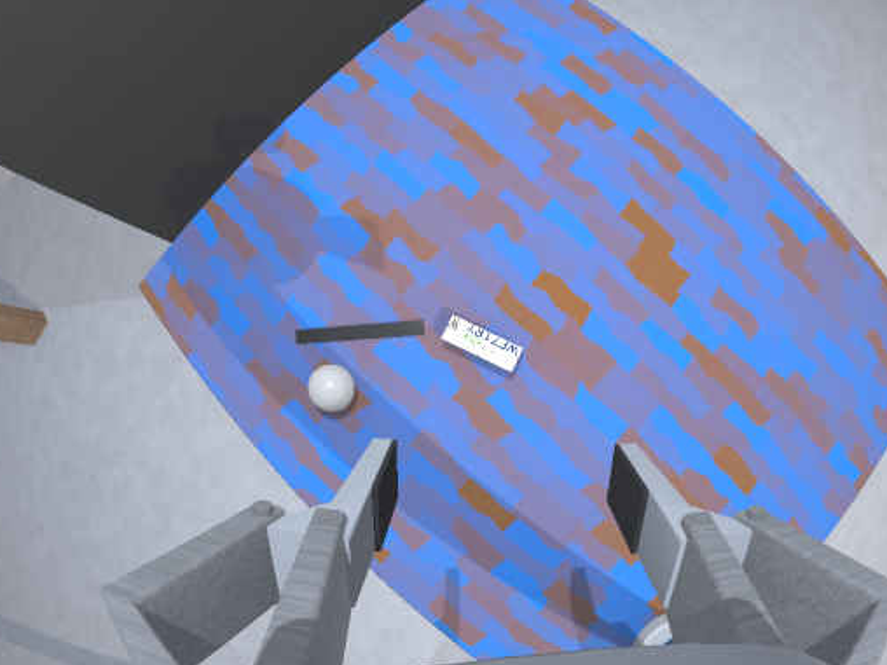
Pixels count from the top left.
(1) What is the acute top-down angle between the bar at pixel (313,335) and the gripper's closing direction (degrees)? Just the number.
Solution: 6
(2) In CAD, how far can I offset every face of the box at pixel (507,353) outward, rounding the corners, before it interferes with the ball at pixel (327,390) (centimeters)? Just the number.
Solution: 8.9
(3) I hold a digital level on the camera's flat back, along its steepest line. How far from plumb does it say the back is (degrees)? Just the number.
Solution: 82
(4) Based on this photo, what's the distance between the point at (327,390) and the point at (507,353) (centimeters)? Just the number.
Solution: 15.8
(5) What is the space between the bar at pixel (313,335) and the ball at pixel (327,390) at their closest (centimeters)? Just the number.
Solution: 2.6
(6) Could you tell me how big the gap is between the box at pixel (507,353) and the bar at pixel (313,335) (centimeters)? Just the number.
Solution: 1.9
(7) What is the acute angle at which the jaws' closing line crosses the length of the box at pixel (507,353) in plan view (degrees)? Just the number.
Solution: 24
